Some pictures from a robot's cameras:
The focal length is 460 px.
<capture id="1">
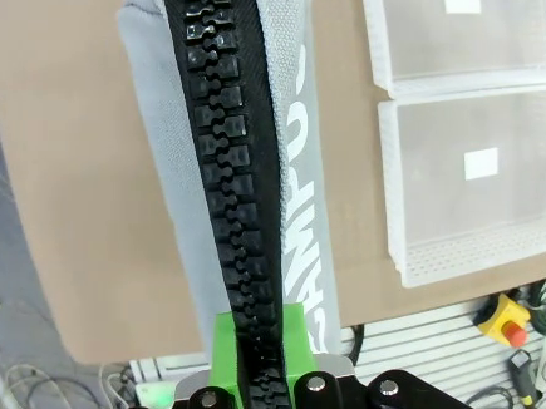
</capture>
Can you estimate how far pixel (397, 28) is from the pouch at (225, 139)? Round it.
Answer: ~44 centimeters.
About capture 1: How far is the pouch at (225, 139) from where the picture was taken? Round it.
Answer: ~12 centimeters.
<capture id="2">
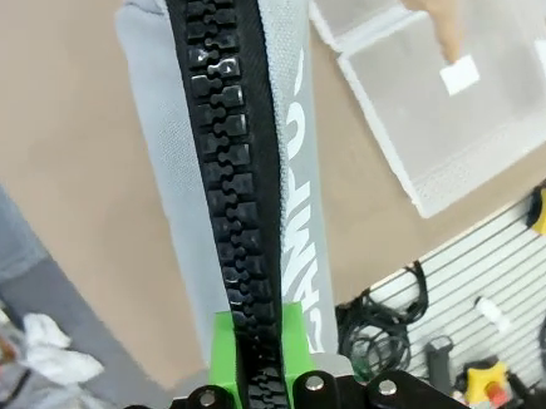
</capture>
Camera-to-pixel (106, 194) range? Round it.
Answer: ~54 centimeters.
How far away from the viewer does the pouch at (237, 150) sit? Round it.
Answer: ~12 centimeters.
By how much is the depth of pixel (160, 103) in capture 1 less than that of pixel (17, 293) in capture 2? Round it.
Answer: 132 centimeters.
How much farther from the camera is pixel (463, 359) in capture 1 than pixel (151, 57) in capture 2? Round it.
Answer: 66 centimeters.
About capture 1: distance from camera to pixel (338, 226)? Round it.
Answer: ~55 centimeters.
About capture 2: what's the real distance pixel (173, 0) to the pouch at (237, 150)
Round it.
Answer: ~5 centimeters.
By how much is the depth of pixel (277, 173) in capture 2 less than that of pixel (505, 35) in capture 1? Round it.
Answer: 38 centimeters.
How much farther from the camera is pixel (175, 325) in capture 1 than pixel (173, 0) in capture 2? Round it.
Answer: 44 centimeters.
